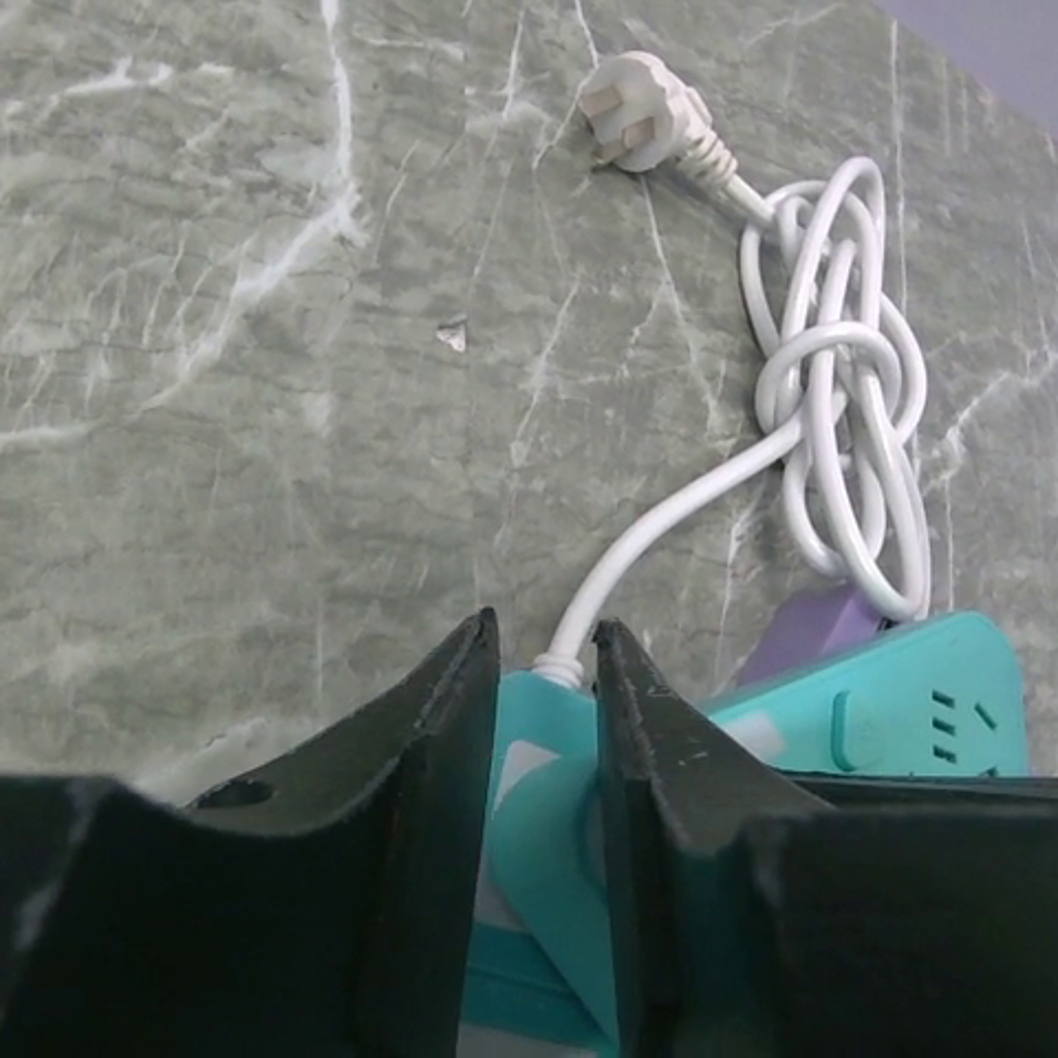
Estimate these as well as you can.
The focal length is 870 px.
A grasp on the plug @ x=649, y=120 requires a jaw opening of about 3.5 cm.
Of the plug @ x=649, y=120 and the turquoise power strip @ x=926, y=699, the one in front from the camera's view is the turquoise power strip.
